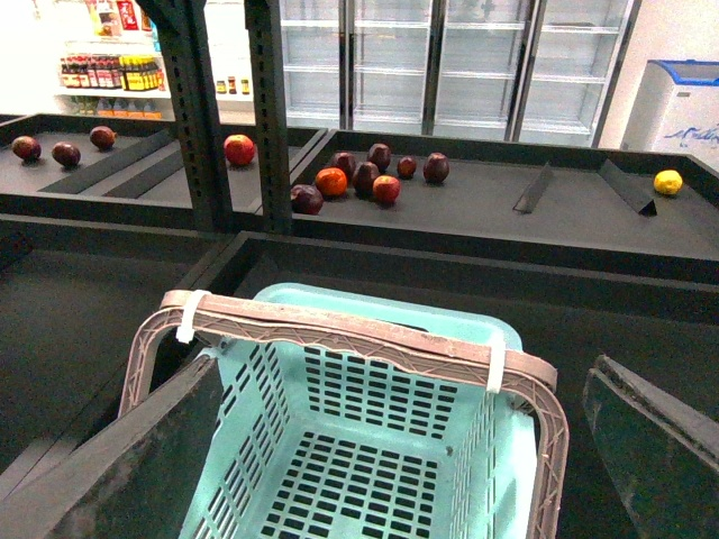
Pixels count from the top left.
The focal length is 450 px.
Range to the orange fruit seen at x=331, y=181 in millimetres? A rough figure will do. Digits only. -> 1258
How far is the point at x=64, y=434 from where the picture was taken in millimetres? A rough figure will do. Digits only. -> 504
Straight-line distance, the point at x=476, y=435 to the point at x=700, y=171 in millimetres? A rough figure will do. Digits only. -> 1318
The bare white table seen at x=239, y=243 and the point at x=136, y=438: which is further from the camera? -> Bare white table not visible
